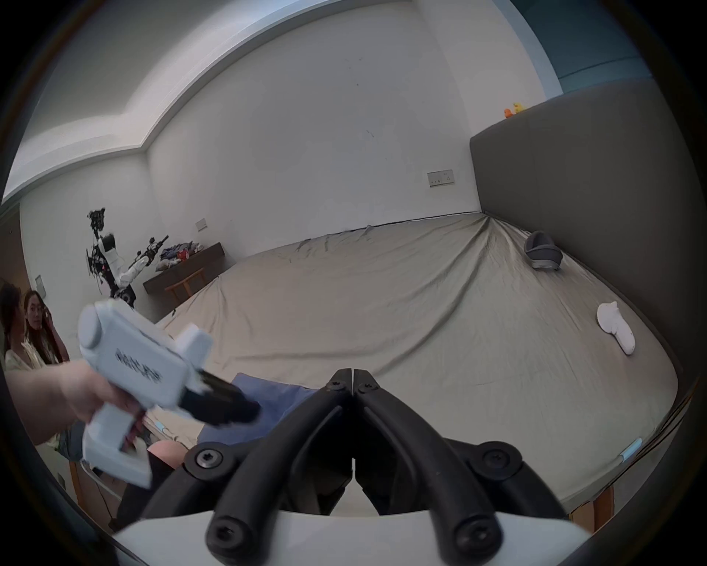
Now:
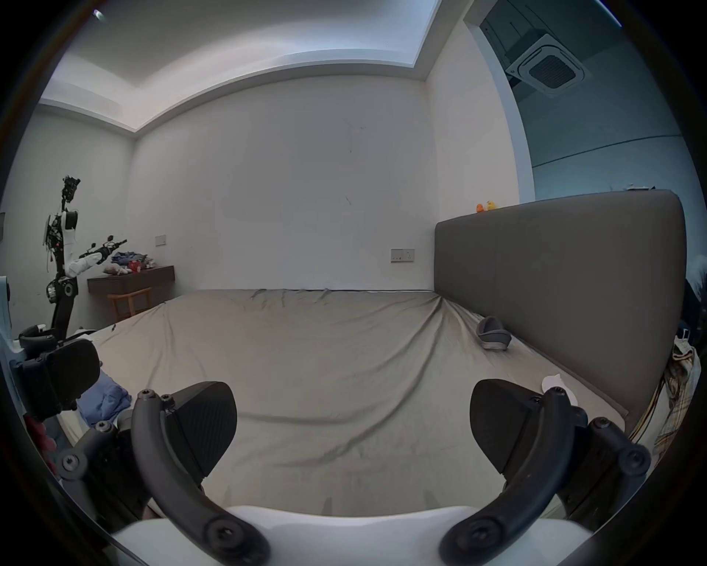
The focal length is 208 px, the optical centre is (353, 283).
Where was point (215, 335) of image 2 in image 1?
[263, 291]
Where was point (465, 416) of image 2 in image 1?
[506, 345]
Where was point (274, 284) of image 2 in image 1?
[318, 232]
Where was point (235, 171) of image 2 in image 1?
[250, 140]
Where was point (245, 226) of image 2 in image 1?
[276, 185]
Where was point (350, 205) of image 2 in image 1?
[374, 137]
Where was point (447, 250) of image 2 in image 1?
[486, 165]
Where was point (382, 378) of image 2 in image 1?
[417, 305]
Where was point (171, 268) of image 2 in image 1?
[218, 244]
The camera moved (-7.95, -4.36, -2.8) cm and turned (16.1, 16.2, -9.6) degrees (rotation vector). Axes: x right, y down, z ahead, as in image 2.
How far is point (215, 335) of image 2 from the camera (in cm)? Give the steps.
Match in image 1: (263, 291)
Lens distortion: too large to triangulate
Estimated depth ≈ 71.0 cm
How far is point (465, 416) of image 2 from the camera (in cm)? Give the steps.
Match in image 1: (506, 345)
Lens distortion: too large to triangulate
Estimated depth ≈ 33.4 cm
